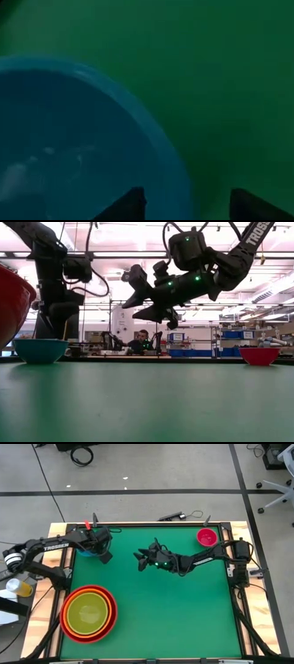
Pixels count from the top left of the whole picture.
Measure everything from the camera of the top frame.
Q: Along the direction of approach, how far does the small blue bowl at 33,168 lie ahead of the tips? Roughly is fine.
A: 0.06 metres
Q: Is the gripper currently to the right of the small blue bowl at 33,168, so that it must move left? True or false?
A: true
